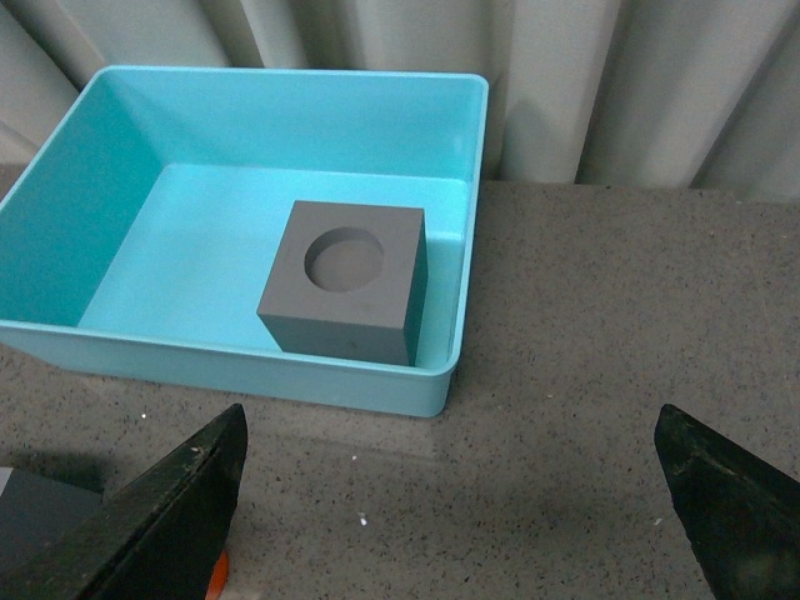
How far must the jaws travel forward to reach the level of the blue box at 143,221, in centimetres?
~34.9cm
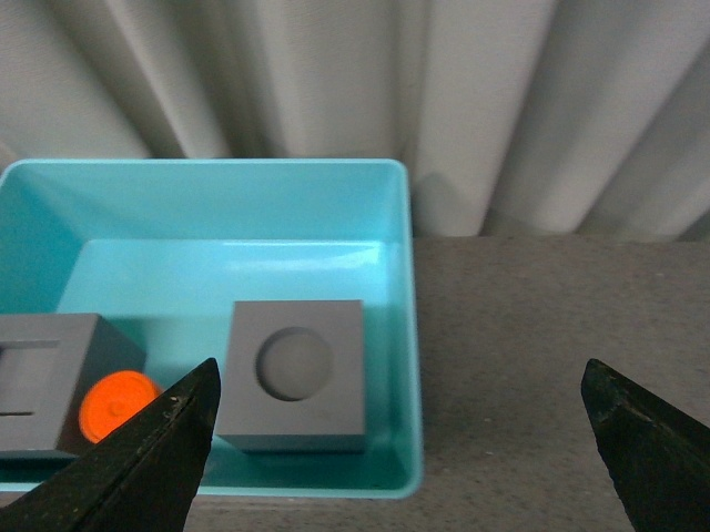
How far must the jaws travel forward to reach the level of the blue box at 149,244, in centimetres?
~30.5cm
